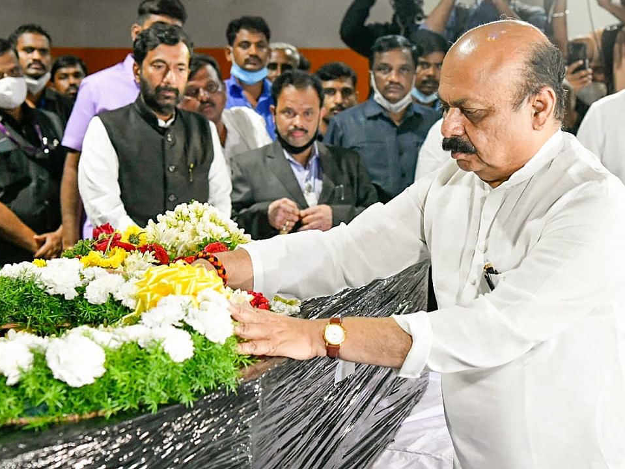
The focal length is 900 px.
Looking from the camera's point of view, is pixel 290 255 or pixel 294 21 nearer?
pixel 290 255

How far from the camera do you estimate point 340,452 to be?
3.21 m

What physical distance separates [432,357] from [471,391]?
0.92 feet

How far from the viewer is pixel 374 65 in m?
6.75

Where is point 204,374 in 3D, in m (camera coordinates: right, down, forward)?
(-0.22, 0.29, 1.86)

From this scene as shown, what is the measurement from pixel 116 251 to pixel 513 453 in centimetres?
129

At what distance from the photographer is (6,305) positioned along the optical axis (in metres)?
2.33

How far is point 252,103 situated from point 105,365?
4.98 m

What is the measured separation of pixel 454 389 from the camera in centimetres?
231

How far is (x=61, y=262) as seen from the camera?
254 centimetres

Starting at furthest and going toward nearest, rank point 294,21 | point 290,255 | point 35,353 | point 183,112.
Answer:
point 294,21, point 183,112, point 290,255, point 35,353

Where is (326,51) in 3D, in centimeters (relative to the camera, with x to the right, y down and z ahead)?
(12, -158, 780)

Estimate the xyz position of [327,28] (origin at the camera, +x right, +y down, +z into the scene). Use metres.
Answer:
(0.13, -1.78, 7.81)

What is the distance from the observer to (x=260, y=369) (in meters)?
2.04

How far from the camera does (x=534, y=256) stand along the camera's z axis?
6.80 feet

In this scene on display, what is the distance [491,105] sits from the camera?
214 cm

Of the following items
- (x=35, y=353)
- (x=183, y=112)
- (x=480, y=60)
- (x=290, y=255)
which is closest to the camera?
(x=35, y=353)

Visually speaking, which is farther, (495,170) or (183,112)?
(183,112)

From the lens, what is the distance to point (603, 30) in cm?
748

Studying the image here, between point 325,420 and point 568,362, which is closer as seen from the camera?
point 568,362

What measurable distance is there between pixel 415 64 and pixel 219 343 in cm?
545

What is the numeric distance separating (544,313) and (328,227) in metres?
3.04

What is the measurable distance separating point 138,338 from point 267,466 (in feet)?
1.83
